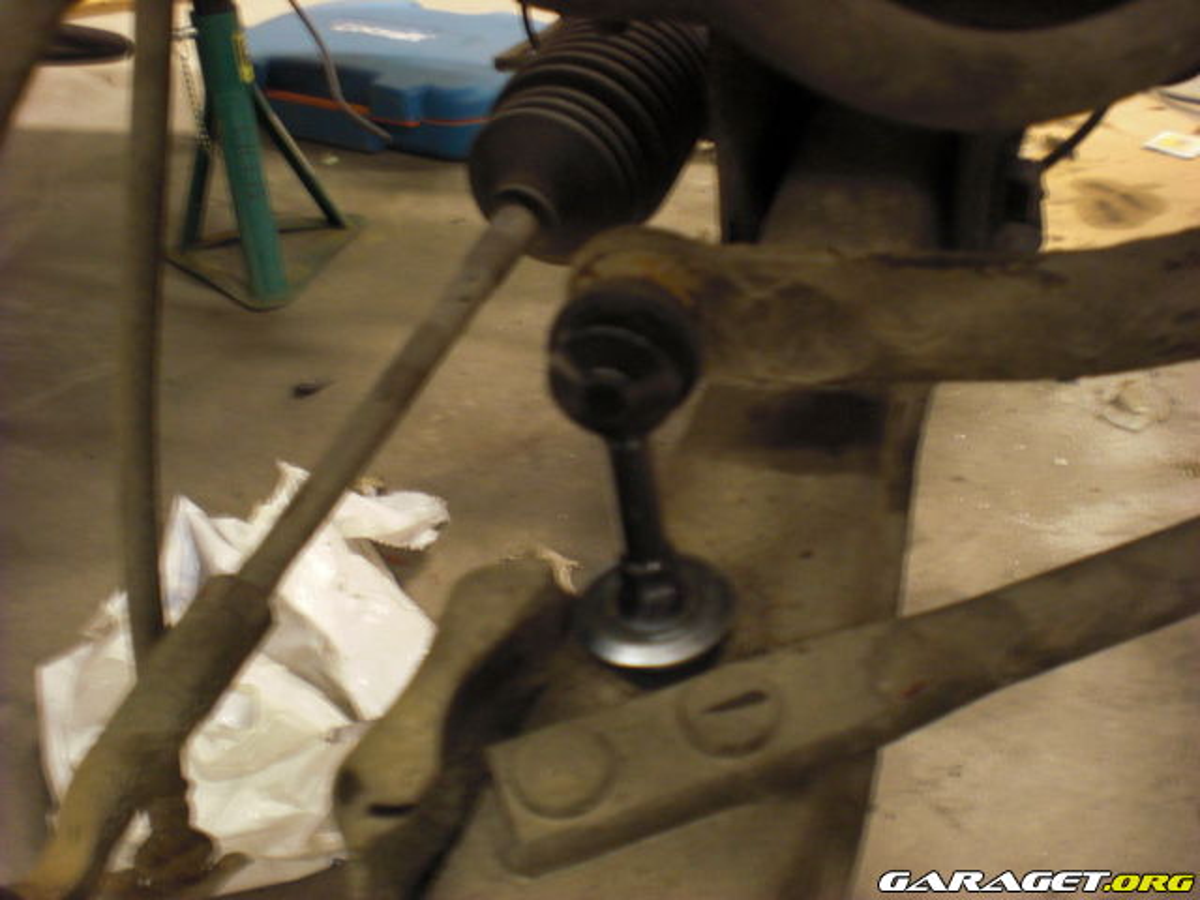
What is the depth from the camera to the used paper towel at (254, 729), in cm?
78.8
